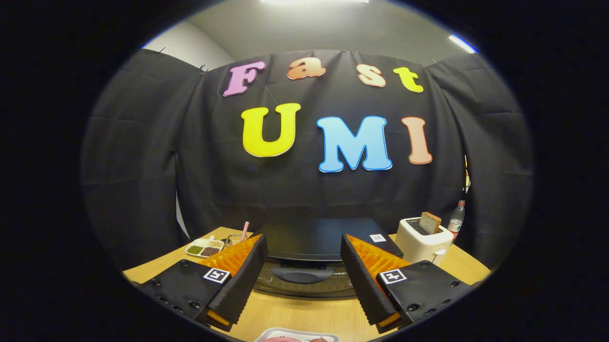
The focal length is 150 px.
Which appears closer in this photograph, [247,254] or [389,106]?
[247,254]

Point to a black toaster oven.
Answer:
[317, 240]

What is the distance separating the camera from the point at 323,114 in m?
0.690

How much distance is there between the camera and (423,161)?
635mm

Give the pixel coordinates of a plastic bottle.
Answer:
(456, 220)

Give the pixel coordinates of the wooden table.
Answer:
(304, 316)

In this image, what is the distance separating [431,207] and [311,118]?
2.823 feet

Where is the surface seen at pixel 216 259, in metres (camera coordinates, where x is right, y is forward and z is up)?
(-0.069, 0.079, -0.073)

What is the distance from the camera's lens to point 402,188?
0.657 m

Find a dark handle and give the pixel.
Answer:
(301, 274)

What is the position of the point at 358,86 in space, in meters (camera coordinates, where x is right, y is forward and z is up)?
(0.266, 0.668, 0.541)

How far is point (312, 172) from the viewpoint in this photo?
70.0 centimetres

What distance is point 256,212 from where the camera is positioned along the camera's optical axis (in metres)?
0.732

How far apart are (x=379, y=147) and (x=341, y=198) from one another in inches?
13.01

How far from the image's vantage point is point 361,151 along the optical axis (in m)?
0.670

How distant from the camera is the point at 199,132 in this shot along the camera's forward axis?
75.3cm

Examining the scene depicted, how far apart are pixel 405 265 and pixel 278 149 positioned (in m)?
0.704

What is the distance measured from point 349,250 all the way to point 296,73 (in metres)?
0.948

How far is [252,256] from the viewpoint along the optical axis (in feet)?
0.315

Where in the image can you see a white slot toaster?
(423, 242)

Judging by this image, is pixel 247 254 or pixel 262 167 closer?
pixel 247 254

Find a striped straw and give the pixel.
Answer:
(245, 231)
